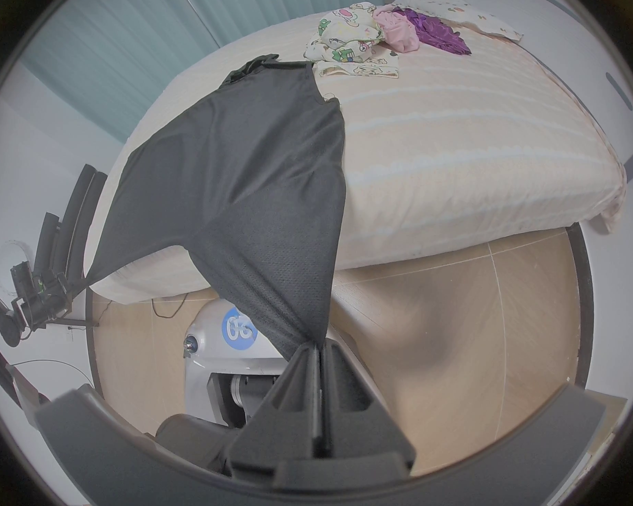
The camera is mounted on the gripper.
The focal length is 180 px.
**Question:** What's the z-distance of pixel (344, 176) from the camera? A rough figure will do.
**Answer:** 18cm

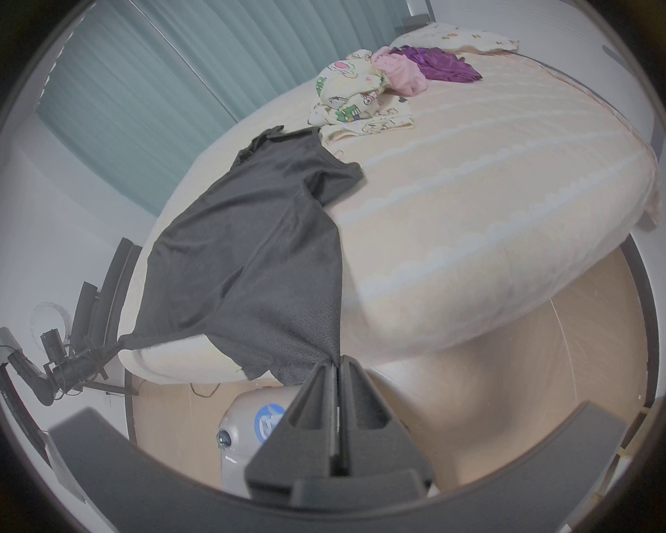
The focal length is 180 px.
**Question:** What's the z-distance of pixel (373, 128) from the camera? A rough figure will do.
**Answer:** 23cm

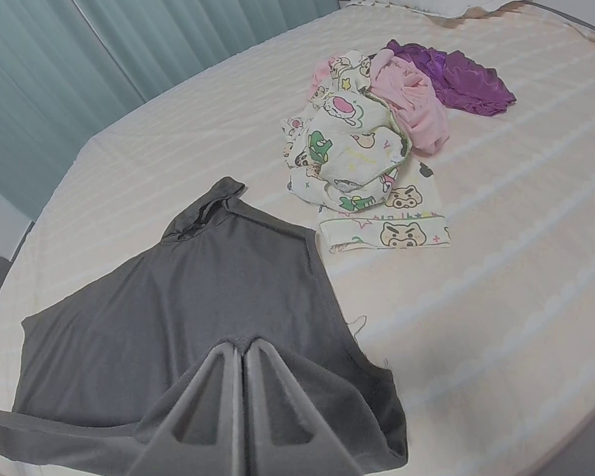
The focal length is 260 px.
**Question:** What's the z-distance of pixel (434, 295) from the camera? A rough figure will do.
**Answer:** 26cm

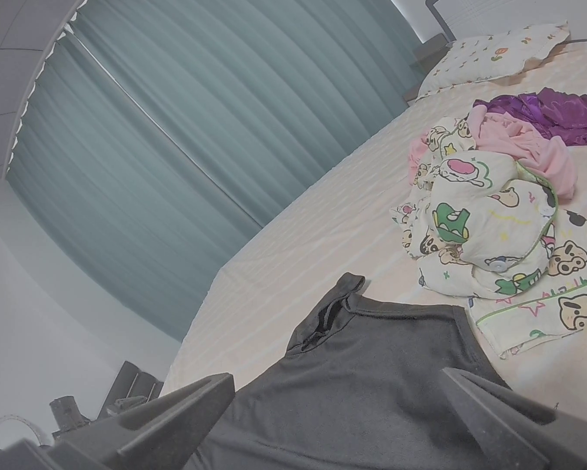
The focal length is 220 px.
**Question:** What's the z-distance of pixel (433, 200) from the camera? A rough figure will do.
**Answer:** 20cm

